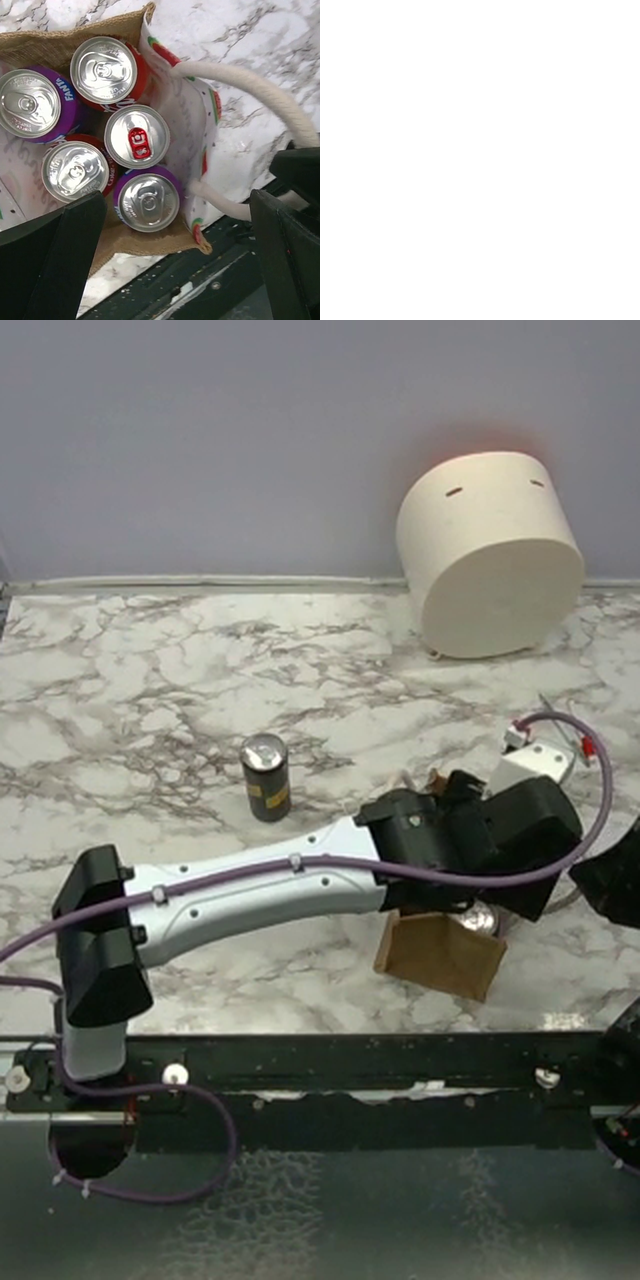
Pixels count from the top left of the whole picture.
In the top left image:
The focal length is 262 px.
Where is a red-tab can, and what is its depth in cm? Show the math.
Position in the image: (137, 137)
Endpoints: (105, 136), (169, 136)
Size in pixels = 169 - 105 = 64 px
Actual size ≈ 5.1 cm
Depth = focal length * actual size / size in pixels = 262 * 5.1 / 64 = 20.9 cm
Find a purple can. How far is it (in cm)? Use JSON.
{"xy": [149, 202], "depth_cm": 23.3}
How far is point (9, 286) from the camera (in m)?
0.07
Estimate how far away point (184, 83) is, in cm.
23.7
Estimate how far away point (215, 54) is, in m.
0.35
